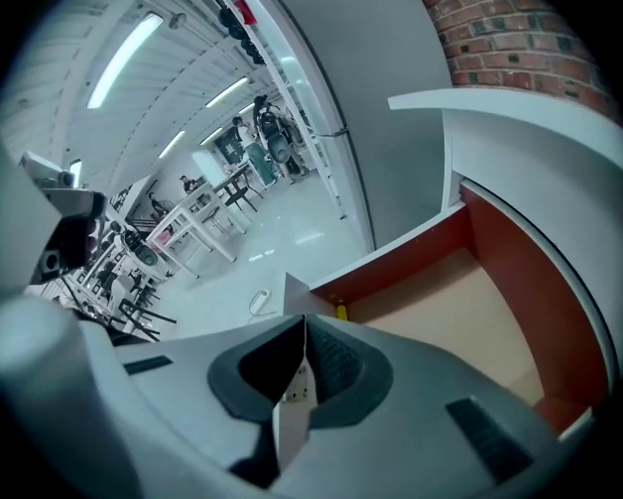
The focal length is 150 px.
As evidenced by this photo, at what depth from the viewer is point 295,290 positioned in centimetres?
22.7

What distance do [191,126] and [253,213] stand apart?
3.914m

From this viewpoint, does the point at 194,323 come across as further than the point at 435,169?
Yes

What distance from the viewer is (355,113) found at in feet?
1.161

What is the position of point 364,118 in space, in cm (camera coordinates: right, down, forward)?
(17.0, -41.1, 36.4)

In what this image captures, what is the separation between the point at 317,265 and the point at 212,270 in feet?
4.336

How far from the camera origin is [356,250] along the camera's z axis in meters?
0.950

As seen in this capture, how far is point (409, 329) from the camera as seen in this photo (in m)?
0.200

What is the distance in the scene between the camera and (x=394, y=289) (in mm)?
250

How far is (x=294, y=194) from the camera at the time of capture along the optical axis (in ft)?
6.579

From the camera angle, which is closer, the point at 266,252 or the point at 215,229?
the point at 266,252

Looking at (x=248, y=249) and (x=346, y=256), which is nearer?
(x=346, y=256)

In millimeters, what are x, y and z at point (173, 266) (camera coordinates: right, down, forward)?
(-2559, 338, 2179)

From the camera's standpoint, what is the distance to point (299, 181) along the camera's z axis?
2.321m

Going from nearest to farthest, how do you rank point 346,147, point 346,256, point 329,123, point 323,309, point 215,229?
point 323,309
point 329,123
point 346,147
point 346,256
point 215,229

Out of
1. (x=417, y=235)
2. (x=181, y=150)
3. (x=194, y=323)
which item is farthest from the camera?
(x=181, y=150)

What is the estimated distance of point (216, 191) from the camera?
180.4 cm

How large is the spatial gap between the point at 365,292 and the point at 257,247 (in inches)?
54.43

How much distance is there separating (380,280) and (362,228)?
1.511 feet

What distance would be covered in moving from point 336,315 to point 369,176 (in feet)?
1.595

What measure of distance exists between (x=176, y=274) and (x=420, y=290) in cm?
311.2

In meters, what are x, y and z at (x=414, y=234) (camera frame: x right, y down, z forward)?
(0.139, -0.019, 0.180)

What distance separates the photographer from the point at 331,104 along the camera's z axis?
333 millimetres
